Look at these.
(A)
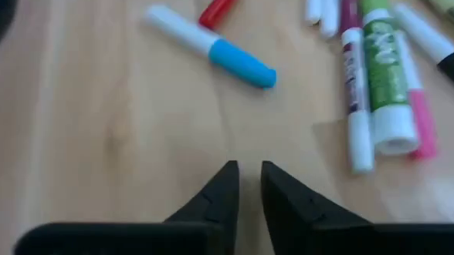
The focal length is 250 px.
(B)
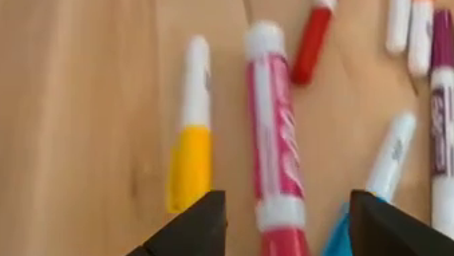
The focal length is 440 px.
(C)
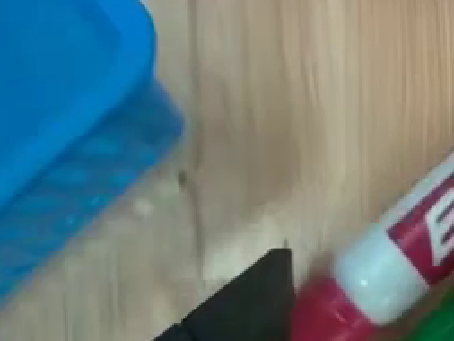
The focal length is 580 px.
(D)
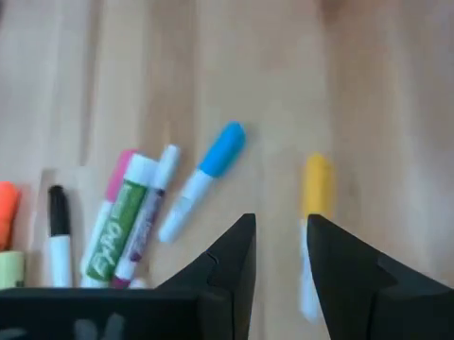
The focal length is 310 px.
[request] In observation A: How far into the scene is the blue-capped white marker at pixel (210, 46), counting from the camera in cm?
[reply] 13.3
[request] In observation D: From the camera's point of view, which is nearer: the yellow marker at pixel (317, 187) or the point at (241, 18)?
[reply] yellow marker at pixel (317, 187)
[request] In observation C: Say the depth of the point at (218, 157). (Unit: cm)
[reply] 13.4
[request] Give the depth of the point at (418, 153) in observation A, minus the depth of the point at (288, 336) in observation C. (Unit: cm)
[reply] 2.2
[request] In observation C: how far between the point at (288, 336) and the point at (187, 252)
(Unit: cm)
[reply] 4.4
